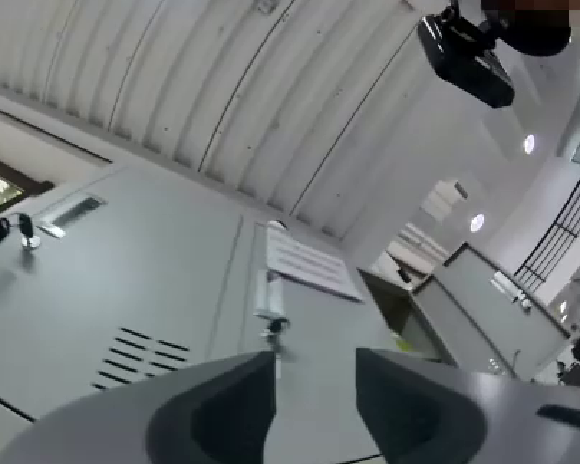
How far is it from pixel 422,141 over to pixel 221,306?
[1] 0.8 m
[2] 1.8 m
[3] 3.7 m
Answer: 2
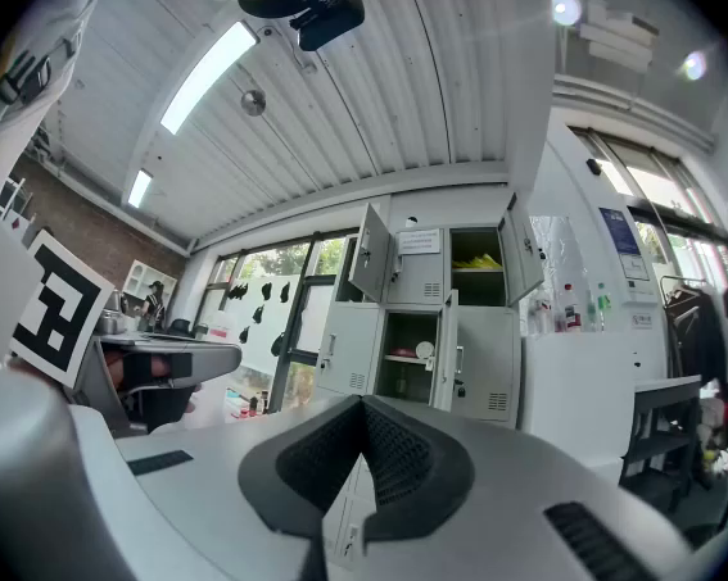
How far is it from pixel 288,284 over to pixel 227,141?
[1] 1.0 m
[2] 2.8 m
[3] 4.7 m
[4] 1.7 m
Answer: 4
